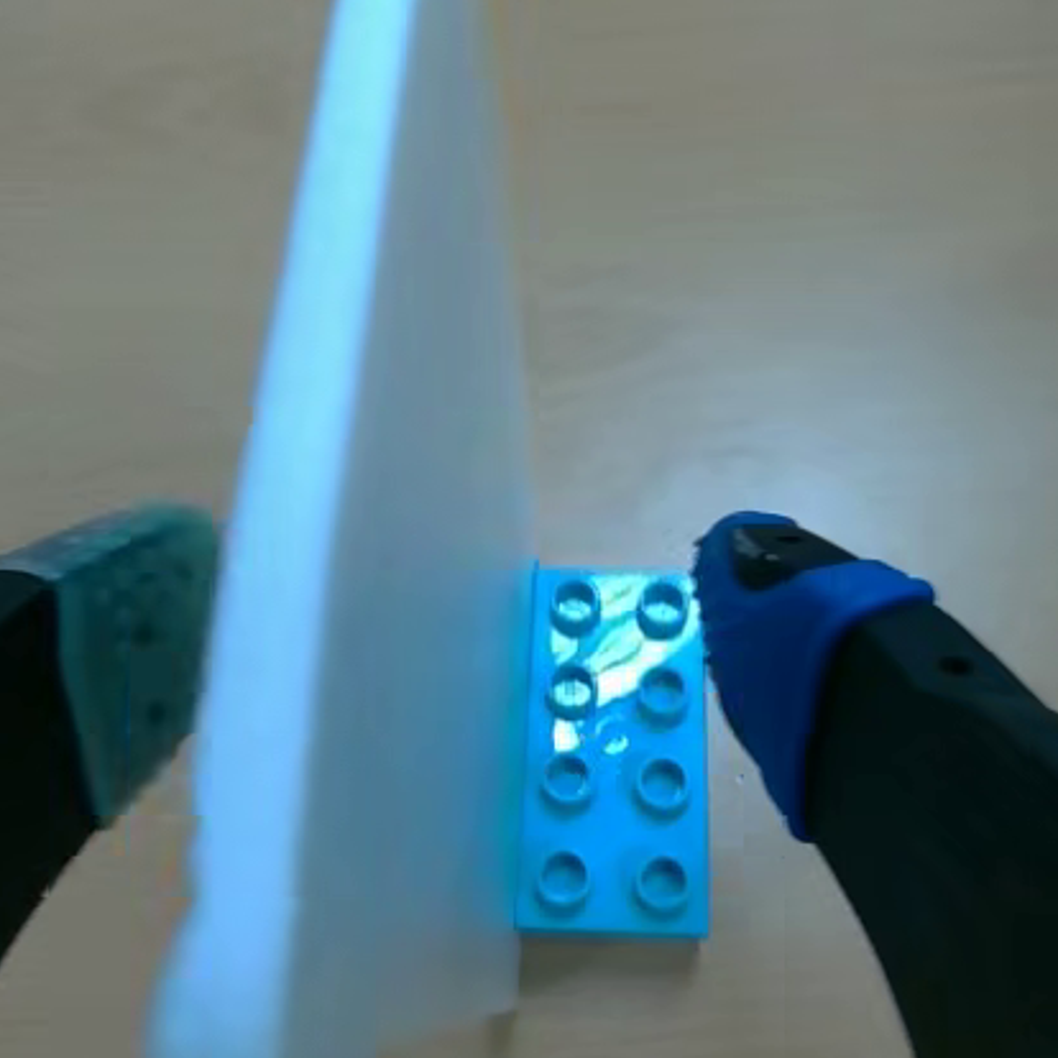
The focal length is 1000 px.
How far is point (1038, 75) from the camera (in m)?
0.29
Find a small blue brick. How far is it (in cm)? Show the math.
Location: (617, 790)
Endpoints: (610, 933), (625, 573)
Size in the image = sqrt((625 - 610)^2 + (933 - 573)^2) = 360 px
Physical size ≈ 6.4 cm
Distance = focal length * physical size / size in the image = 1000 * 6.4 / 360 = 17.8 cm
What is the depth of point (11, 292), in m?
0.27
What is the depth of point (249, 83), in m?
0.31
